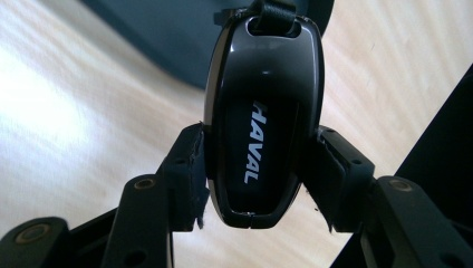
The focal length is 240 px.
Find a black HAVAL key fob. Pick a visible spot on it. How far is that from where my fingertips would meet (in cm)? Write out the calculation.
Where the fingertips would meet: at (255, 148), depth ≈ 11.2 cm
Black HAVAL key fob: at (264, 93), depth ≈ 7.2 cm
Ahead = object depth - fingertip depth = 7.2 - 11.2 = -4.0 cm
Right of the fingertips ≈ 0.0 cm
Down from the fingertips ≈ -1.9 cm
Total distance = sqrt(ahead^2 + right^2 + down^2) = sqrt((-4.0)^2 + 0.0^2 + (-1.9)^2) = 4.4 cm
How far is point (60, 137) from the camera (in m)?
0.156
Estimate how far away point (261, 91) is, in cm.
7.2
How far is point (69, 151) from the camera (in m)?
0.160
